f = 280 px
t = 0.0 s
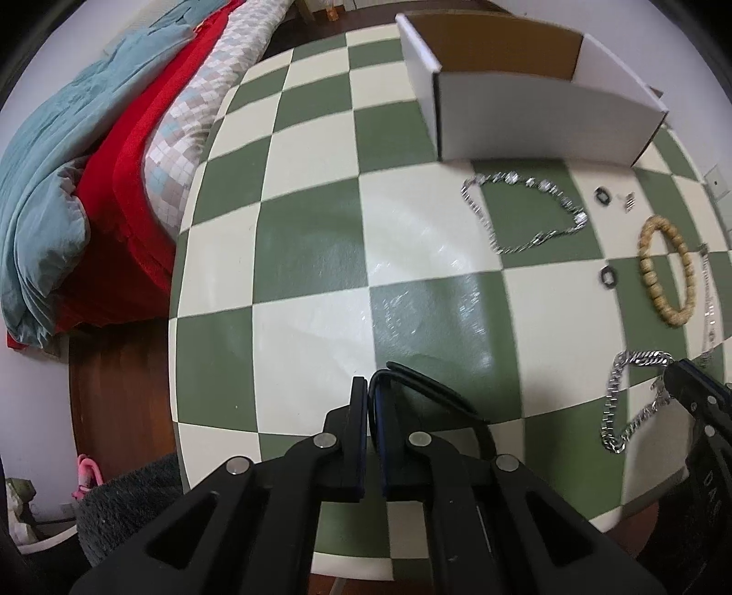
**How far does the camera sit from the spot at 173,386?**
6.5 inches

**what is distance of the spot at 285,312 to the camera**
6.2 inches

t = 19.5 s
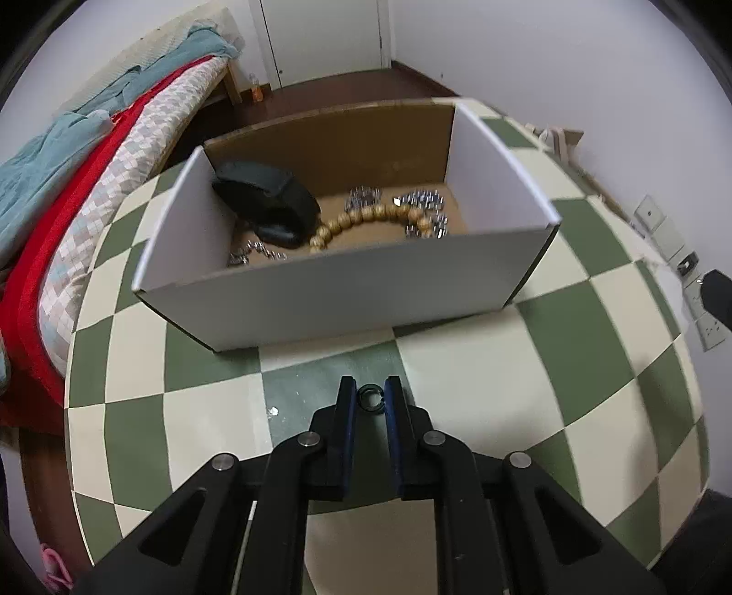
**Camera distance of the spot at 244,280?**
3.6 inches

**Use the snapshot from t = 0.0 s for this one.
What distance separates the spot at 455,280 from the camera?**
5.6 inches

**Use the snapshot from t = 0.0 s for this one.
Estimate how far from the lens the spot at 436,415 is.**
5.1 inches

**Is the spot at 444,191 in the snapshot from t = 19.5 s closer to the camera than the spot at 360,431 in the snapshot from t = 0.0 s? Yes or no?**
no

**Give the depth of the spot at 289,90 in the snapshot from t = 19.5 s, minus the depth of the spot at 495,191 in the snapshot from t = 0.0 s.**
51.1 inches

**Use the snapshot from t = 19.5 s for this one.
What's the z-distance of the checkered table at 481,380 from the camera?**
5.2 inches

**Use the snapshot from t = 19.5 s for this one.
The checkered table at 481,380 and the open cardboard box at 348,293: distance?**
3.2 inches

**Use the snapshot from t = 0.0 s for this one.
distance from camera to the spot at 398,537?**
4.6 inches

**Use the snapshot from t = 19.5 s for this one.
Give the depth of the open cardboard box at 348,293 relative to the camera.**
4.3 inches

